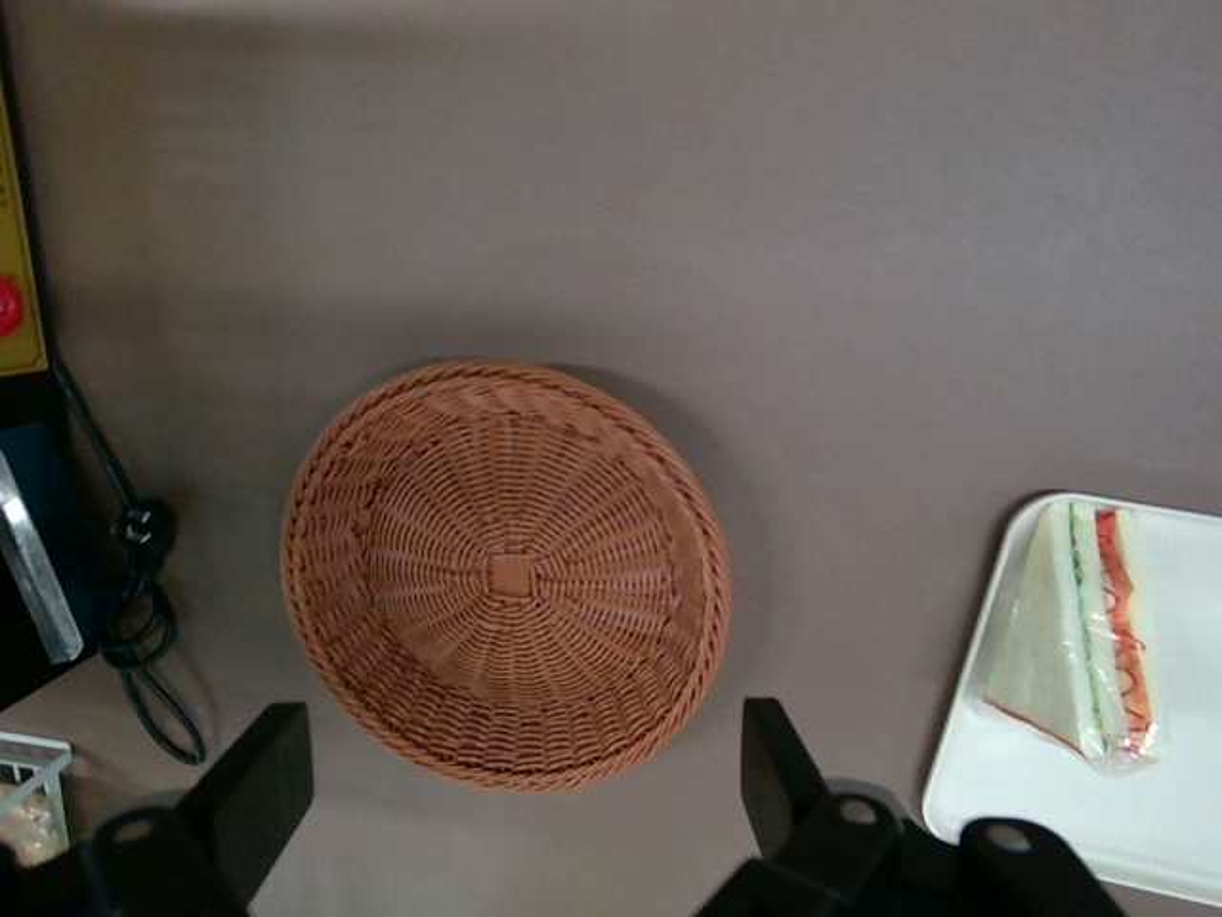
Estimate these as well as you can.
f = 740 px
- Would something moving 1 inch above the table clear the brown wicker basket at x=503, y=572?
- No.
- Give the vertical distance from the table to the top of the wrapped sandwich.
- Its top is 4.1 inches up.
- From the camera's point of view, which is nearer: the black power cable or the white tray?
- The white tray is closer.
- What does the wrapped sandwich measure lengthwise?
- Looks like 5.6 inches.
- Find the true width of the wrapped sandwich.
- About 3.4 inches across.
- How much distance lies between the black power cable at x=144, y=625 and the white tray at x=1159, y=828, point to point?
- 29.7 inches or so.
